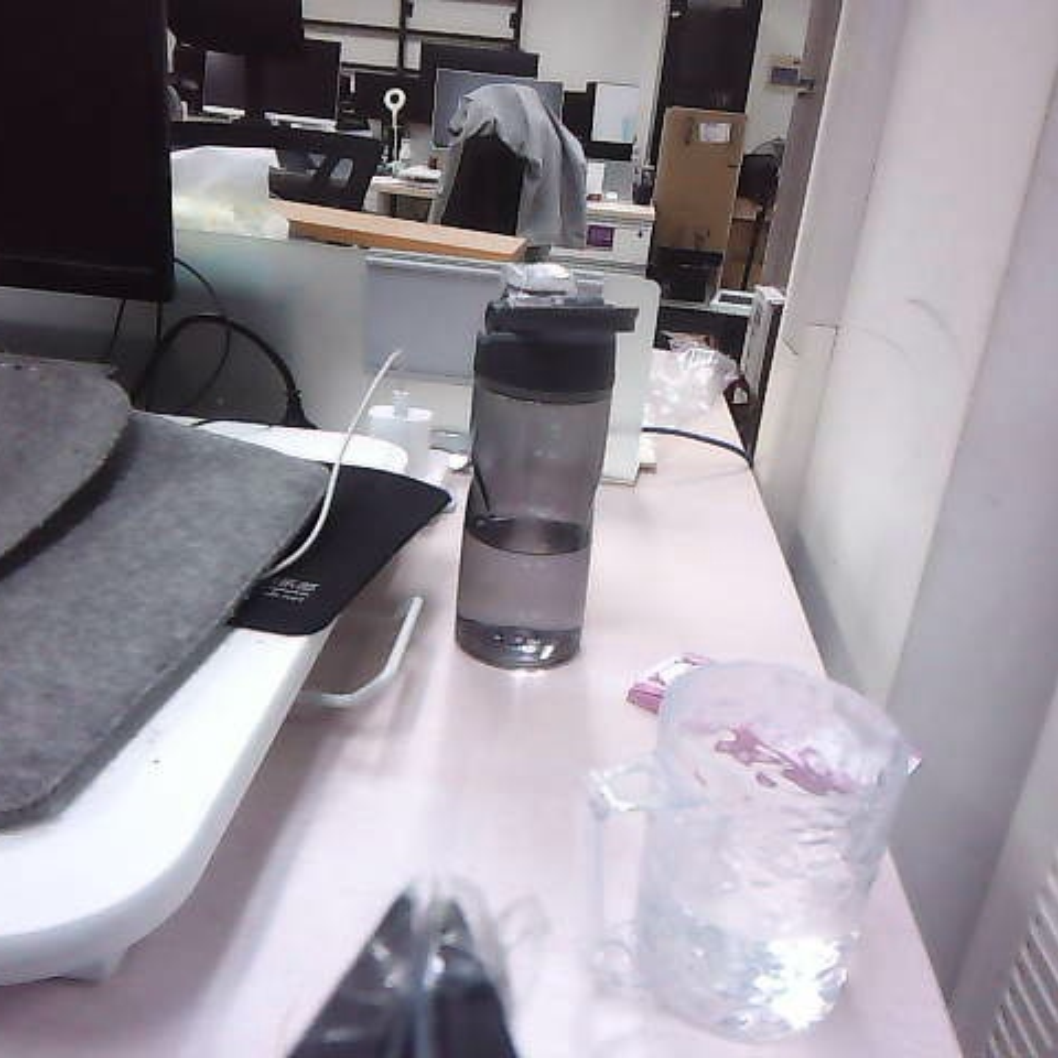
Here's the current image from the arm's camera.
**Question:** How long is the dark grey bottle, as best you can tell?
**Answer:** I'd guess 19.0 centimetres.

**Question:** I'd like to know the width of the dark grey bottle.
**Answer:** About 6.3 centimetres.

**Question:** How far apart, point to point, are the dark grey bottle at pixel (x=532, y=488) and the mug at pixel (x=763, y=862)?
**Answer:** Roughly 24.0 centimetres in a straight line.

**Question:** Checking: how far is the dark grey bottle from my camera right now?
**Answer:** 49.5 centimetres or so.

